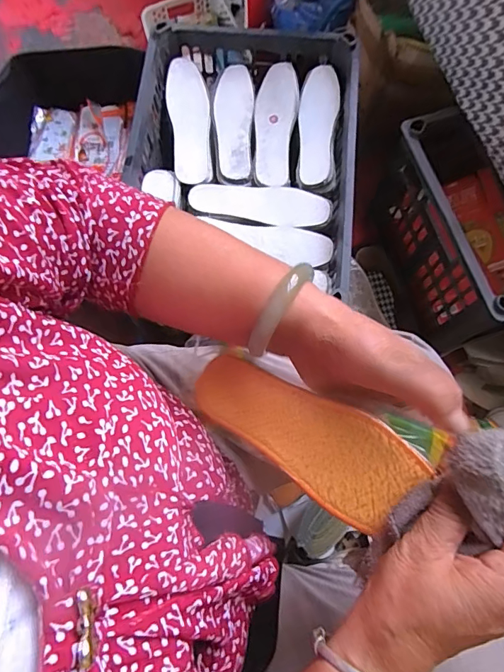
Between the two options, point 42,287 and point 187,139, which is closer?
point 42,287

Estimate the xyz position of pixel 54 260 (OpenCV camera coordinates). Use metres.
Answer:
(-0.129, -0.049, 0.281)

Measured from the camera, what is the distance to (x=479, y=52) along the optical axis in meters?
0.61

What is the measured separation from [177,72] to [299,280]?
657mm

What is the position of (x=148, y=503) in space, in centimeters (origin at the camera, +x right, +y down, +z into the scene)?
(-5.7, 9.2, 23.4)

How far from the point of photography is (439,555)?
241mm

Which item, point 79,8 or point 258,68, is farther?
point 79,8

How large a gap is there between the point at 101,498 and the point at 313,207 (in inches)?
23.53

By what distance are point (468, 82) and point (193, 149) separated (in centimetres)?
42.6

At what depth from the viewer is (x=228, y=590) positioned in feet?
0.85

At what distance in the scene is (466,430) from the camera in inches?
9.83

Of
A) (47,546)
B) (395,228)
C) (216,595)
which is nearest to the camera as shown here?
(47,546)

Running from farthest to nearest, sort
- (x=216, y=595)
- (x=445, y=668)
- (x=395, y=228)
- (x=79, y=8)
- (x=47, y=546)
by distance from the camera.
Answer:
1. (x=79, y=8)
2. (x=395, y=228)
3. (x=445, y=668)
4. (x=216, y=595)
5. (x=47, y=546)

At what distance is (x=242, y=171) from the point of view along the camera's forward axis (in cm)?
73.2

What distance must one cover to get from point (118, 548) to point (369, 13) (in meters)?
0.88

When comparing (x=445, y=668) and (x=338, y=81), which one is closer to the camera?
(x=445, y=668)

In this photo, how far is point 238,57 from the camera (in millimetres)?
772

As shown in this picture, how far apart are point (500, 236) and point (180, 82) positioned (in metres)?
0.65

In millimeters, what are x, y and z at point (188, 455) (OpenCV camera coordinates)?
(-46, 87, 312)

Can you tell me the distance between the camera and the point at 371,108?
2.778 feet

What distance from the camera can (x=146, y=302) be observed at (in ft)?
1.07

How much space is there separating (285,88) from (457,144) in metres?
0.32

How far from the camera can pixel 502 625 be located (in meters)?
0.23
